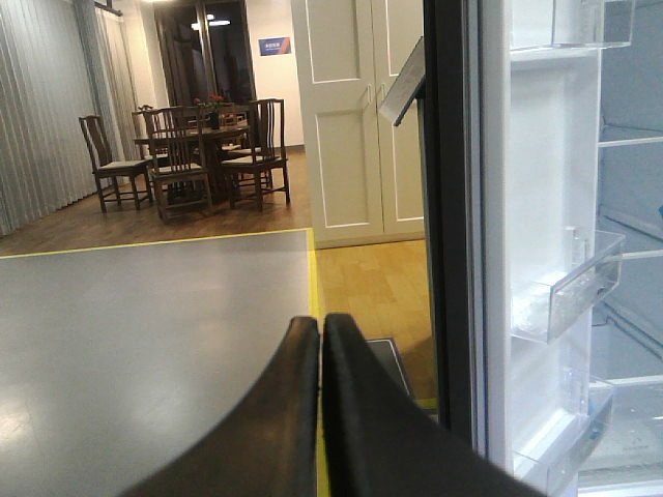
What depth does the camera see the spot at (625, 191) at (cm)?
134.2 centimetres
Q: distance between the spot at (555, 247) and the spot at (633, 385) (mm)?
520 millimetres
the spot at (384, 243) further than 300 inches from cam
No
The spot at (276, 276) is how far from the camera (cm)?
305.8 centimetres
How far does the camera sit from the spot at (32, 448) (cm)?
169.5 centimetres
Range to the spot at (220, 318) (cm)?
255.7 centimetres
